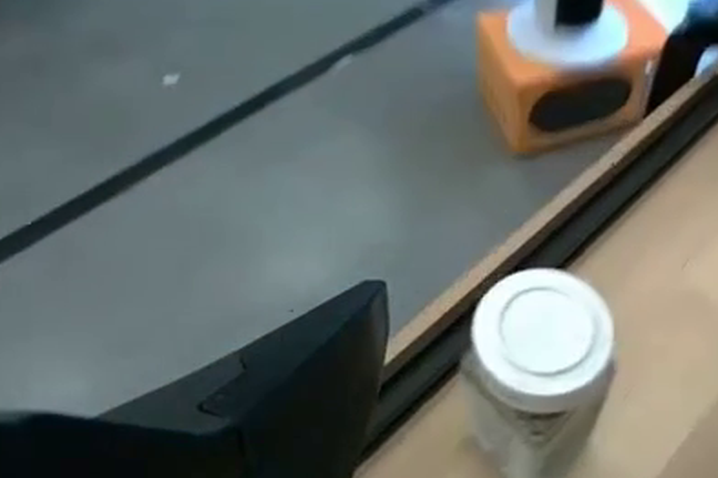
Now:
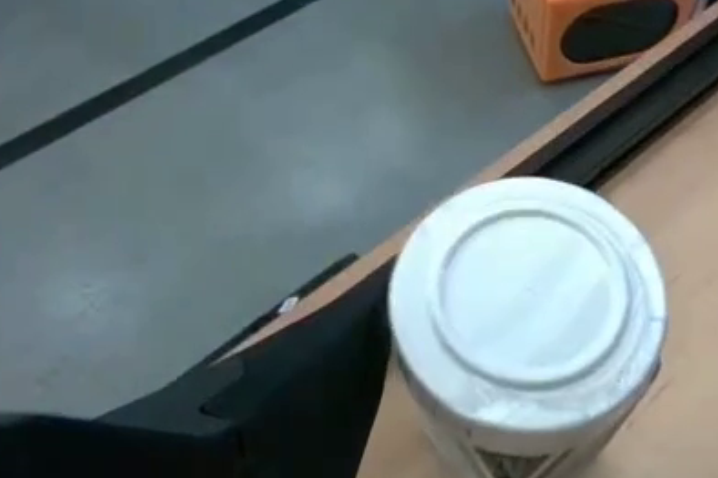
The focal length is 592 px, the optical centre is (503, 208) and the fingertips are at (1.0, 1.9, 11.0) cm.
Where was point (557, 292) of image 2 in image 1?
[557, 328]
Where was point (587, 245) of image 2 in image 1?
[571, 304]
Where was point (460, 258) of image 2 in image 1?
[506, 314]
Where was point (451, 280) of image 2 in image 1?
[503, 325]
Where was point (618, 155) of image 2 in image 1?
[585, 239]
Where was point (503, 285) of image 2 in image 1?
[530, 326]
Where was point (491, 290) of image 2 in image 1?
[524, 330]
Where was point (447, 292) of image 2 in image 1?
[502, 332]
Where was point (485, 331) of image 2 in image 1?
[523, 349]
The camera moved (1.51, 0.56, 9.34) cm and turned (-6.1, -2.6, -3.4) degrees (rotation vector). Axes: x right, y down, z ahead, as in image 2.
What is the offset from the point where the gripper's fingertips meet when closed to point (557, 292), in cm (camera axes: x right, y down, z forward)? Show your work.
In image 1: (557, 328)
Lens distortion: small
Corrected for the turn = (557, 328) rotated by (6.1, 2.6, 3.4) degrees = (578, 268)
Parallax in y = 268 - 292 = -24 px
Pixels from centre = 268 - 208 = 60 px
Depth = (focal length * move down - pixels from centre * move ahead) / parallax = (592 * 0.56 - 60 * 9.34) / (-24) = (331.52 - 560.4) / (-24) = -228.88 / (-24) = 9.5 cm
Right of the camera = (x - centre x) * depth / focal length = (557 - 503) * 9.5 / 592 = 0.9 cm
Down from the camera = (y - centre y) * depth / focal length = (292 - 208) * 9.5 / 592 = 1.3 cm
Offset = (right, down, depth) - fingertips = (0.9, 1.3, 9.5) - (1.0, 1.9, 11.0) = (-0.1, -0.6, -1.5) cm
Would the fingertips close on that exact spot? maybe
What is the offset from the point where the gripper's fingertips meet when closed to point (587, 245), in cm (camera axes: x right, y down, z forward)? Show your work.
In image 1: (571, 304)
Lens distortion: small
Corrected for the turn = (571, 304) rotated by (6.1, 2.6, 3.4) degrees = (593, 245)
Parallax in x = 593 - 587 = 6 px, too small to triangulate
Estimated depth: about 9.8 cm
Right of the camera = (x - centre x) * depth / focal length = (587 - 503) * 9.8 / 592 = 1.4 cm
Down from the camera = (y - centre y) * depth / focal length = (245 - 208) * 9.8 / 592 = 0.6 cm
Offset = (right, down, depth) - fingertips = (1.4, 0.6, 9.8) - (1.0, 1.9, 11.0) = (0.4, -1.3, -1.2) cm
Would the fingertips close on that exact spot? maybe
